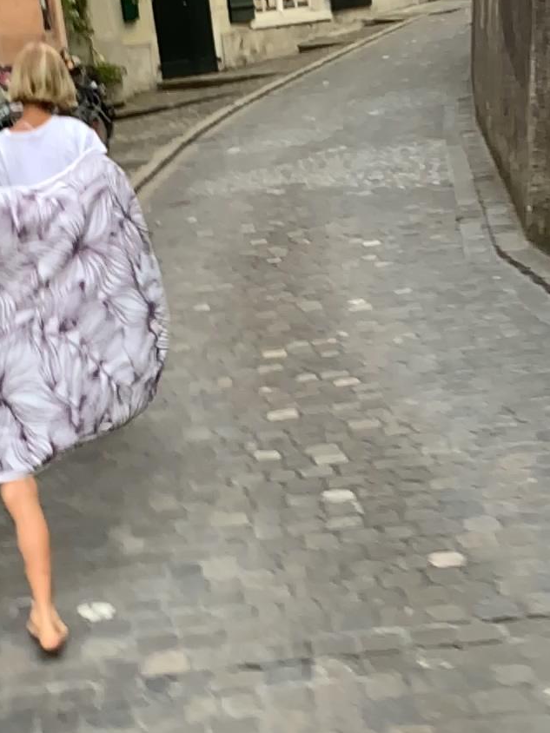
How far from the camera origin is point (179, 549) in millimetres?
3628

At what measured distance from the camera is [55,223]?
3148mm

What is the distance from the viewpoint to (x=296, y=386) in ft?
16.0

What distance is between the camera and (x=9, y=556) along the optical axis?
11.8ft

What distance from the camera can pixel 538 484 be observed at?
12.6ft

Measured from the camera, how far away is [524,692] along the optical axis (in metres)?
2.76

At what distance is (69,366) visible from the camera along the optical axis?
3158 millimetres

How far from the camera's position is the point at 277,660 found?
9.79 feet

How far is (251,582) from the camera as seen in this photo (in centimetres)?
339
